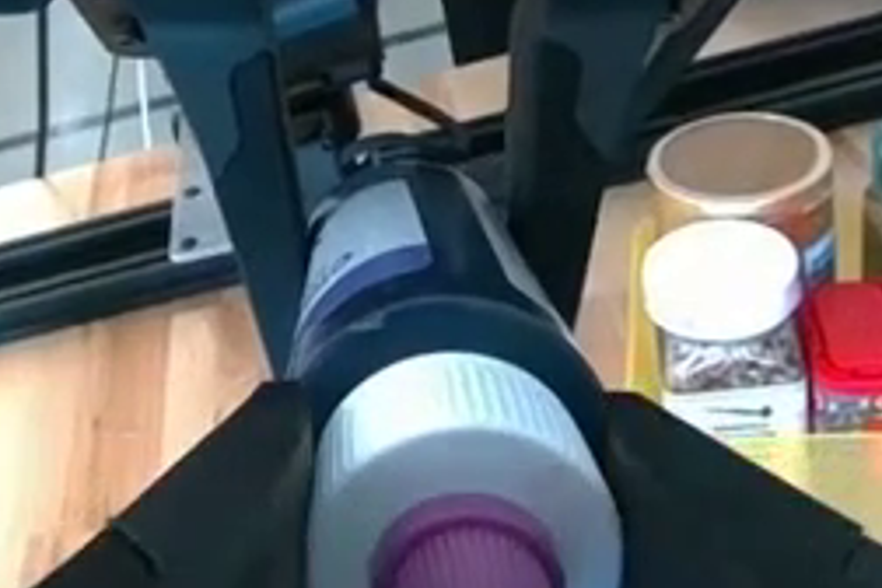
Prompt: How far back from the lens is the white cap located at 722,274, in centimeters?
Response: approximately 33.3 centimeters

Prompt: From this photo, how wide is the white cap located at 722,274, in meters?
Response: approximately 0.044 meters

